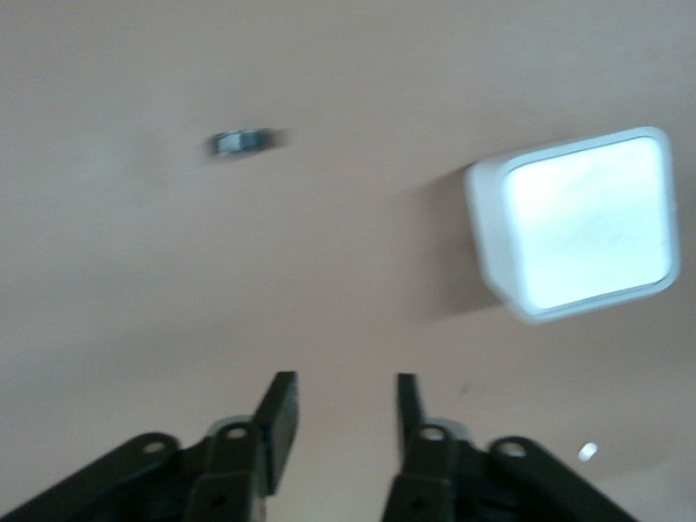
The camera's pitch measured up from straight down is 13 deg.
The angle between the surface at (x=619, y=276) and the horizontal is 1 deg.
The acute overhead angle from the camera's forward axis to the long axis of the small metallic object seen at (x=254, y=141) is 87 deg.
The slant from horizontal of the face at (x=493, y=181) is 88 deg.
